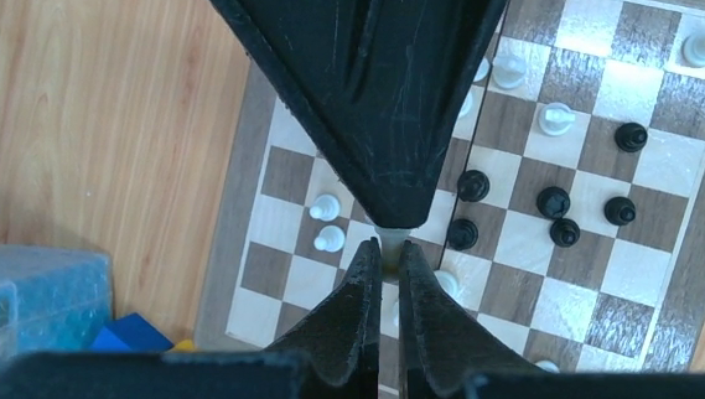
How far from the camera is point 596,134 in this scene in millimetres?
277

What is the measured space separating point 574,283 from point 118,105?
12.85 inches

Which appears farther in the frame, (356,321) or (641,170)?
(641,170)

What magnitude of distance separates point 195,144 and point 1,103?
0.543 ft

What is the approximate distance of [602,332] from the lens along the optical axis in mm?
285

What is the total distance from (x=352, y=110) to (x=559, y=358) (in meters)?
0.241

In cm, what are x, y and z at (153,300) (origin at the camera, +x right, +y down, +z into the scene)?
(-14.1, 7.2, 39.6)

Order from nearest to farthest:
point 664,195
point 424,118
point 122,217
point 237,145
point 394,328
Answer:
1. point 394,328
2. point 424,118
3. point 664,195
4. point 237,145
5. point 122,217

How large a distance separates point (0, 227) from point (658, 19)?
1.552ft

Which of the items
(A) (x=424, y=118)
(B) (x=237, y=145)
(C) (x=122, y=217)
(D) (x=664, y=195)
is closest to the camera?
(A) (x=424, y=118)

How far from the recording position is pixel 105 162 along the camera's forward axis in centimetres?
39.9

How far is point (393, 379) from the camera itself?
0.096 metres

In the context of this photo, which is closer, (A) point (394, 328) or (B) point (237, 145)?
(A) point (394, 328)

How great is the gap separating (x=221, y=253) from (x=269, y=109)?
3.80 inches

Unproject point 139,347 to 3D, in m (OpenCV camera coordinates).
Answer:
(-0.141, 0.099, 0.372)

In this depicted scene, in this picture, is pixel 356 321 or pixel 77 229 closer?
pixel 356 321

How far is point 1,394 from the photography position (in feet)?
0.117

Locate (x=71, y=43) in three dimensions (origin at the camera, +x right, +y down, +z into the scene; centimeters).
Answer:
(-20.2, -11.2, 40.0)

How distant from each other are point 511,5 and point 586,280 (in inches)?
6.16

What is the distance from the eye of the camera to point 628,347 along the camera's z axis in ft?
0.922

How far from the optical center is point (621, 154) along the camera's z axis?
0.901ft

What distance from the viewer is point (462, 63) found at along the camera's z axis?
106 millimetres

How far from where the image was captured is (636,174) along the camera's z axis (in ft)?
0.897
